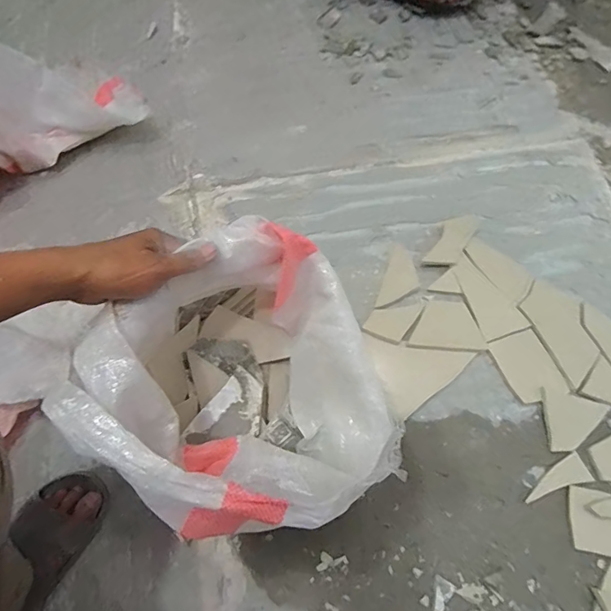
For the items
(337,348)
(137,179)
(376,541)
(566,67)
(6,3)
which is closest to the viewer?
(337,348)

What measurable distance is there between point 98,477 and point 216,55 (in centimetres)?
91.1

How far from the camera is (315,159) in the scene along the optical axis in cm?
87.9

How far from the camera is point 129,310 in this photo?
40.9cm

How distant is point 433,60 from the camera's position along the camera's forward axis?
37.98 inches

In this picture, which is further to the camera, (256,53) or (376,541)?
(256,53)

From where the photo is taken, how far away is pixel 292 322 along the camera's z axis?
0.526 meters

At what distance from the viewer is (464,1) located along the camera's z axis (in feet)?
3.335

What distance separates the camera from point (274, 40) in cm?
101.5

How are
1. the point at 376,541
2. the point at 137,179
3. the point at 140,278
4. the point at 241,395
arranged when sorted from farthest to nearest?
the point at 137,179 → the point at 376,541 → the point at 241,395 → the point at 140,278

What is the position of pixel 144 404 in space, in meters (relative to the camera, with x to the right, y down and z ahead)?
(-0.156, 0.095, 0.423)

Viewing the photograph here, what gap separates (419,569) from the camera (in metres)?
0.598

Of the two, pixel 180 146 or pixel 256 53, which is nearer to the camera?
pixel 180 146

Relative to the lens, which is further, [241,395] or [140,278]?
[241,395]

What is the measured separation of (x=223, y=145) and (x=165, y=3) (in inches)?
18.27

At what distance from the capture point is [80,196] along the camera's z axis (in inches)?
33.56

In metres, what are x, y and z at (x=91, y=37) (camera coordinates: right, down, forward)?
(-0.501, -0.626, 1.024)

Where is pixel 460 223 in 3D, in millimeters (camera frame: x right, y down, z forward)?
(280, -148, 792)

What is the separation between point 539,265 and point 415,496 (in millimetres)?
451

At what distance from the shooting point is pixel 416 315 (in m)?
0.731

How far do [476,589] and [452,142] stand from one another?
0.775 meters

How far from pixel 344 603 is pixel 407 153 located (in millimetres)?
779

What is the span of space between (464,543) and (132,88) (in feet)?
3.304
